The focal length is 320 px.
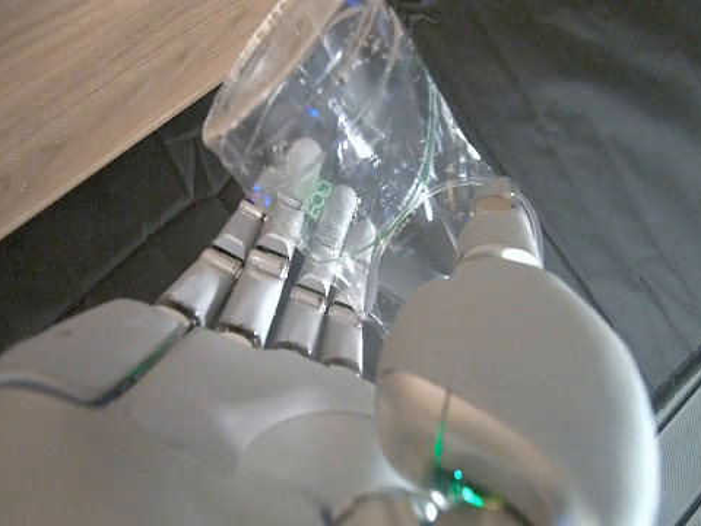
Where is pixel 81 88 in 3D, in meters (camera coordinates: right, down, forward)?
(-0.269, -0.160, 0.312)

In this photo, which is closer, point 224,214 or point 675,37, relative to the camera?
point 224,214

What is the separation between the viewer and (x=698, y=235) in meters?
0.637

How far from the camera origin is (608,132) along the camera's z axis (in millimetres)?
603

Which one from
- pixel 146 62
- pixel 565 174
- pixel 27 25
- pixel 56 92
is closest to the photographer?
pixel 27 25

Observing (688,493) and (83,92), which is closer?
(83,92)

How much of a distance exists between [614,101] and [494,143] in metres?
0.234

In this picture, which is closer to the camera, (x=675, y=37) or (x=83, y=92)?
(x=83, y=92)

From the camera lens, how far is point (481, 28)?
562 millimetres

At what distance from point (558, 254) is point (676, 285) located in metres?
0.243

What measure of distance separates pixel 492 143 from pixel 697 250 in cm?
43.3

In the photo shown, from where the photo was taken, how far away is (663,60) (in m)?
0.623

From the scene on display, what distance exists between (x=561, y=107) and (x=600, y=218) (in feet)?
0.625

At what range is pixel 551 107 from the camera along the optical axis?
584 millimetres

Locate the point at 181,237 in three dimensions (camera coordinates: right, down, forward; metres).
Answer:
(-0.255, -0.035, 0.475)

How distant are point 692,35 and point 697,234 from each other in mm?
327

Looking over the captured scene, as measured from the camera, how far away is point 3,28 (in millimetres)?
226

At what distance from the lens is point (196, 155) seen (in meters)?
0.479

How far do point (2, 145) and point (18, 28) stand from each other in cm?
12.5

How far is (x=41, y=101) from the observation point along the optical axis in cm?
29.3

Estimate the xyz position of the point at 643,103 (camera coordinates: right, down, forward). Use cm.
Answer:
(51.2, -25.9, 61.5)

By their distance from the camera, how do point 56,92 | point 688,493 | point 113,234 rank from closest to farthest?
point 56,92 → point 113,234 → point 688,493

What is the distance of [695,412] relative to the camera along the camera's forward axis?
106.7 cm
